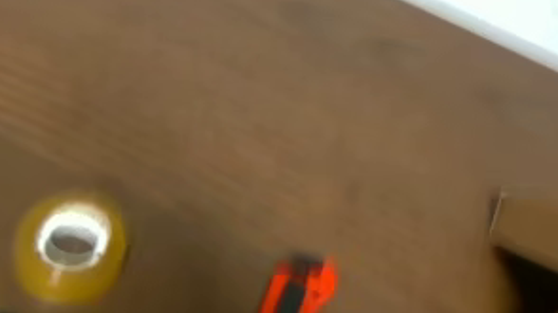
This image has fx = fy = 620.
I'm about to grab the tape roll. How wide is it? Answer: 0.054 metres.
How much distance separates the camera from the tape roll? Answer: 0.336 metres.
